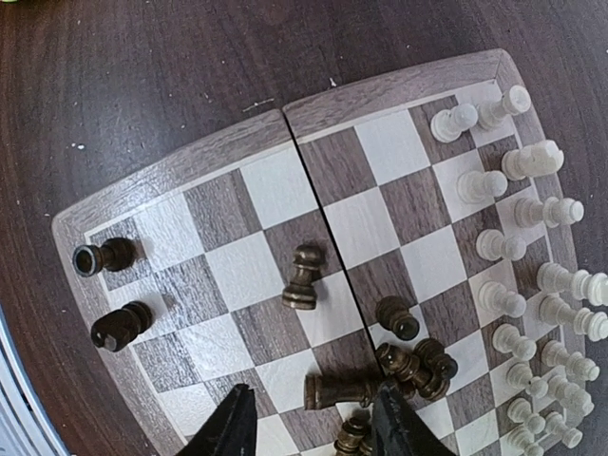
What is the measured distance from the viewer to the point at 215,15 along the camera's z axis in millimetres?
167

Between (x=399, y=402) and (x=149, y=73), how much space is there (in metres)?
0.21

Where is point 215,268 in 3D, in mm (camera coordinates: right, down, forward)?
(-44, 20, 146)

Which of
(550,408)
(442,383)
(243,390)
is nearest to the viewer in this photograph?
(243,390)

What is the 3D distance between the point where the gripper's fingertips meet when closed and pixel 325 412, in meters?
0.07

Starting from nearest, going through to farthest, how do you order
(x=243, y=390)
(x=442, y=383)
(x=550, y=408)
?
(x=243, y=390) → (x=442, y=383) → (x=550, y=408)

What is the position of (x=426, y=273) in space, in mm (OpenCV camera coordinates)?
(57, 23, 150)

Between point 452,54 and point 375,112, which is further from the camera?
point 452,54

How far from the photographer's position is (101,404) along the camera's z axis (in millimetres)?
169

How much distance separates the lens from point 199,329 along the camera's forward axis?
0.15 meters

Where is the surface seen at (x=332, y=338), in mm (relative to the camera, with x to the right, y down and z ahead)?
(12, 54, 149)

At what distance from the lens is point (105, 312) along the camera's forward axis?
144 millimetres

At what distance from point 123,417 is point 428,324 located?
0.678 feet

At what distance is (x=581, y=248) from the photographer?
18.1 centimetres

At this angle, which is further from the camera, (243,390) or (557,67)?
(557,67)

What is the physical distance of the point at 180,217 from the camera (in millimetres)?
144

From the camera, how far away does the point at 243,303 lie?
147mm

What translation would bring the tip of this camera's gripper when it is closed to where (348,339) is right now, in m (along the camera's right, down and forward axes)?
(0.017, 0.001, 0.057)

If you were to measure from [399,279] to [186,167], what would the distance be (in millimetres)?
114

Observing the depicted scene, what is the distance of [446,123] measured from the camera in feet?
0.45

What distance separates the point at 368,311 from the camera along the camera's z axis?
0.487ft

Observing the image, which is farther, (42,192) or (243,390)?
(42,192)

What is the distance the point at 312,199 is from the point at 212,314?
0.07 metres

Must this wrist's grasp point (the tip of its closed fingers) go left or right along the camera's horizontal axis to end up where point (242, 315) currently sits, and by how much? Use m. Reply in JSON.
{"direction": "left", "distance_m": 0.033}

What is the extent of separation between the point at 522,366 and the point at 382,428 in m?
0.13

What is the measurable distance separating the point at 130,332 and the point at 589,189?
30.8cm

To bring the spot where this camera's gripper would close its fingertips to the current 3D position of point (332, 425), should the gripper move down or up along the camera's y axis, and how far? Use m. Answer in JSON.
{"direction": "down", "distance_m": 0.052}
